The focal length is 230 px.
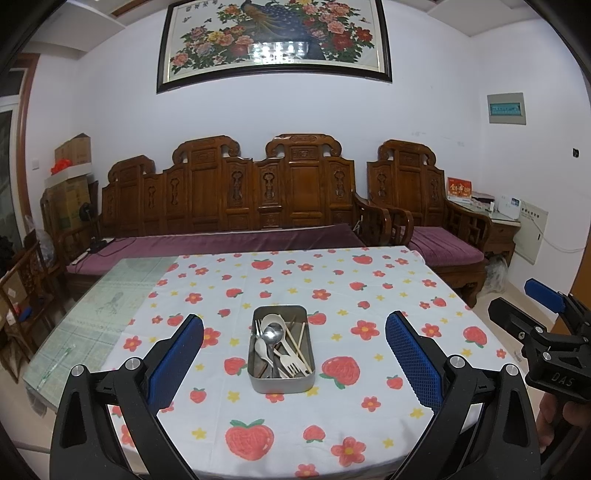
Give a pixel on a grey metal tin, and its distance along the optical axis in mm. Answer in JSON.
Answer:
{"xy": [263, 384], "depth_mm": 352}

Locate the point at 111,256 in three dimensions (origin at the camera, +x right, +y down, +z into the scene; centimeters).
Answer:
(-122.5, 3.5, 115.0)

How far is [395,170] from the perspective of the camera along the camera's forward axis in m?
1.503

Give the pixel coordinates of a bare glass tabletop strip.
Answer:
[103, 307]

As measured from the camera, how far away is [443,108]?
52.40 inches

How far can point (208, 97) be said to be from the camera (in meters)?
1.287

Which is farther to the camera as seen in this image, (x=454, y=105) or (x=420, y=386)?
(x=454, y=105)

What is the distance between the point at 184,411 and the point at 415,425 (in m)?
0.420

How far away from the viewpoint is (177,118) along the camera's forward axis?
1.325 metres

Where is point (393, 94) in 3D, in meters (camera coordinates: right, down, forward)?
(0.751, -1.199, 1.317)

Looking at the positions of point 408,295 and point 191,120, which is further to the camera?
point 191,120

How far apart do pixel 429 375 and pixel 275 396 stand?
380 millimetres

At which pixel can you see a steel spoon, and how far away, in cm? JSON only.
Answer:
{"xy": [272, 333], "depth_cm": 47.2}

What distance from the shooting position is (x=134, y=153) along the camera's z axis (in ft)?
4.554

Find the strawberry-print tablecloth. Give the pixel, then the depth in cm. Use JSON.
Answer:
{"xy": [332, 295], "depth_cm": 65.4}

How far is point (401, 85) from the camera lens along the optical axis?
128.1cm

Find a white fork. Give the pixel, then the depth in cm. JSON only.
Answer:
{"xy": [292, 367], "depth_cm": 40.4}

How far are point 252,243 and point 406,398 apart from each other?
3.702 ft

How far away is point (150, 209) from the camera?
4.879ft

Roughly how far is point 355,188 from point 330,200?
19.9 centimetres

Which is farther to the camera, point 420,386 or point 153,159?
point 153,159

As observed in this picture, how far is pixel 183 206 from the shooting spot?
4.916ft
